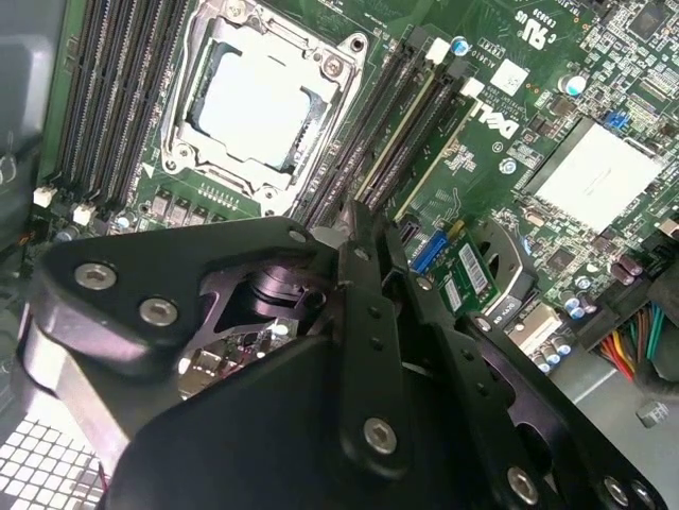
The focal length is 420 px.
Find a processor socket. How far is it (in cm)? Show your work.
Pixel: (265, 90)
Opposite edges: (175, 84), (334, 131)
Span in the image = √((334 - 175)² + (131 - 84)²) = 166 px
Physical span ≈ 7.6 cm
Depth = focal length · physical span / span in the image = 420 · 7.6 / 166 = 19.2 cm
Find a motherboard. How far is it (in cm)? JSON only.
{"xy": [507, 128], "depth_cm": 19.9}
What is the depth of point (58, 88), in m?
0.197
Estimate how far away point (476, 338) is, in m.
0.119
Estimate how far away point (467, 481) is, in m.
0.069
